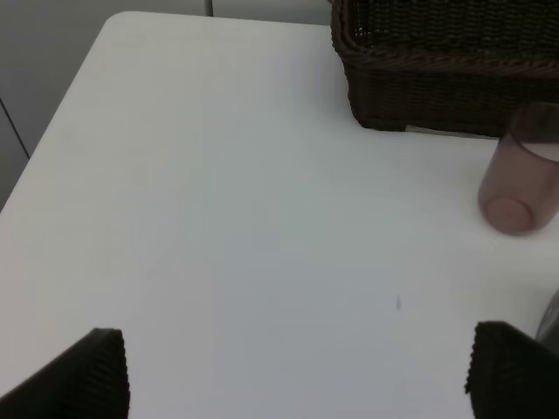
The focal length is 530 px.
1. Is it false that the cup sits right of the photo's centre?
No
2. Suppose the left side of the image were blacked out. Would the cup be hidden?
No
